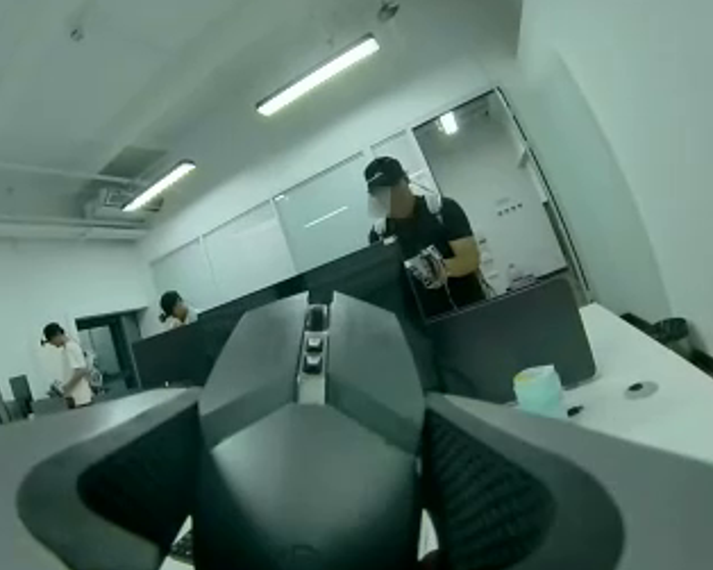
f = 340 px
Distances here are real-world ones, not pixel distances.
distance from pixel 489,123 to pixel 462,123 is roughly 26 cm
Along the viewing axis, pixel 309,230 lies beyond pixel 641,244 by 163 cm.
In the real scene, pixel 273,17 and pixel 641,244 are separated by 317 cm, point to point.
